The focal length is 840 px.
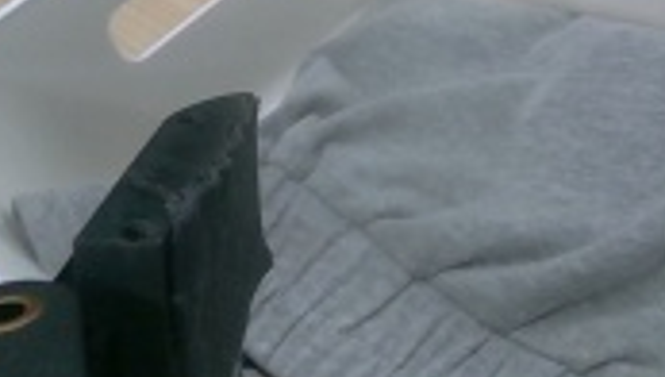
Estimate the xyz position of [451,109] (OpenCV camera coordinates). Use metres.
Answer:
(0.037, -0.024, 0.255)

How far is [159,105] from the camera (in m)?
0.288

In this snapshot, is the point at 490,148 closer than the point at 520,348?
No

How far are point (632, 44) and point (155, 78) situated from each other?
0.156 metres

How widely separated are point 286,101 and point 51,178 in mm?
74

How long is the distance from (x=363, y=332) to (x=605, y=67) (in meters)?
0.115

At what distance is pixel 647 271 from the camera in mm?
201

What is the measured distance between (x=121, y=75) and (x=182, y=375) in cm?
21.3

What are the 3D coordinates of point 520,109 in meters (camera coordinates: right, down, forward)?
(0.061, -0.025, 0.264)

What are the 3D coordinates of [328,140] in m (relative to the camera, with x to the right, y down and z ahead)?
(-0.001, -0.014, 0.234)

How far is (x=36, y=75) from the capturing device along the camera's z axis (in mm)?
251

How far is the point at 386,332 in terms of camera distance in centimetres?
21.2

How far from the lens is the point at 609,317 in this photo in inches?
7.94

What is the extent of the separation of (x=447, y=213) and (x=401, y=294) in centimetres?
2.4

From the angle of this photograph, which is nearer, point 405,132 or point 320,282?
point 320,282

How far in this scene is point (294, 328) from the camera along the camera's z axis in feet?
0.704

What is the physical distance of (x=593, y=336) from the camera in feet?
0.651

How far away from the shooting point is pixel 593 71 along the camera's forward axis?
25.6 centimetres

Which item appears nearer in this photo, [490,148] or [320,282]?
[320,282]

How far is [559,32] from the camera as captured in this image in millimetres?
280

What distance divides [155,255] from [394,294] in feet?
0.500
